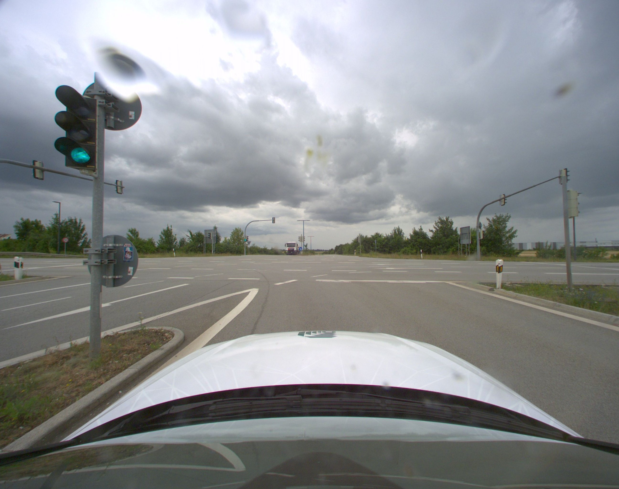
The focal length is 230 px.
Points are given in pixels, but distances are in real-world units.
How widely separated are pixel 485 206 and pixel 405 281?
66.4ft

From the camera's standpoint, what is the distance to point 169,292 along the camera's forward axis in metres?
7.57

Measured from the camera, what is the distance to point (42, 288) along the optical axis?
8.49m

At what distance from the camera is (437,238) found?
37.6 meters

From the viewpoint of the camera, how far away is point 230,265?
17427 millimetres

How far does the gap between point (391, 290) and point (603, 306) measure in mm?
4702

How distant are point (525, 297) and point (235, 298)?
8.08 metres

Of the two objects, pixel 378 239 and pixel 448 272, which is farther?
pixel 378 239

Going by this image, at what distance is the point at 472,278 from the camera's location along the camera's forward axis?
1054cm

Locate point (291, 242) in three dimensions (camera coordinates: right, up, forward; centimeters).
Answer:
(-507, 5, 5266)

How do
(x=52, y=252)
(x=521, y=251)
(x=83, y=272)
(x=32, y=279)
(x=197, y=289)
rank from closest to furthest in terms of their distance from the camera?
(x=197, y=289) < (x=32, y=279) < (x=83, y=272) < (x=521, y=251) < (x=52, y=252)

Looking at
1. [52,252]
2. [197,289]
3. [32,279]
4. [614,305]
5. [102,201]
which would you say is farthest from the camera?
[52,252]

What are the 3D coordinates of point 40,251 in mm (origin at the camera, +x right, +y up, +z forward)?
(-39632, -1158, 33547)

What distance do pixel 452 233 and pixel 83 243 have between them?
5797 cm

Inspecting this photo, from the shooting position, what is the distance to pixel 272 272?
13.1 meters

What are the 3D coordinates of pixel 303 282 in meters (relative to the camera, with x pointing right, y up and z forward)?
(-0.44, -1.59, 9.47)

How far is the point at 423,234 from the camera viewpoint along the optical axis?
4039 centimetres

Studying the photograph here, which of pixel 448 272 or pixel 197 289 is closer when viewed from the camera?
pixel 197 289

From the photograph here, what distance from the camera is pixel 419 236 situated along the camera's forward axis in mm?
39959

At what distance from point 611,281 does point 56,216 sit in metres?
56.6

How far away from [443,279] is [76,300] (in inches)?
513

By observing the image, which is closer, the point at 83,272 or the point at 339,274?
the point at 339,274

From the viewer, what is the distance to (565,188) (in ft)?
26.0
